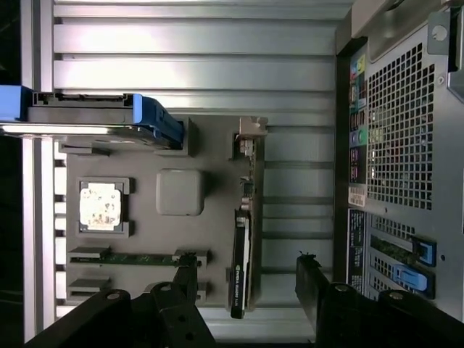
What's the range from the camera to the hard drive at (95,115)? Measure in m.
0.164 m.

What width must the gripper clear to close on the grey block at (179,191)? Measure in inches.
1.2 in.

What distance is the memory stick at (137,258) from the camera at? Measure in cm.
30.2 cm.

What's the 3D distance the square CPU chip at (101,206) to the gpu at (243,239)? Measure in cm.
16.0 cm.

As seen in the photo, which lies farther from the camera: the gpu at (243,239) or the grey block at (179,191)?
The gpu.

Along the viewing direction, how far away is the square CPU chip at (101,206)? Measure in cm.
29.9 cm.

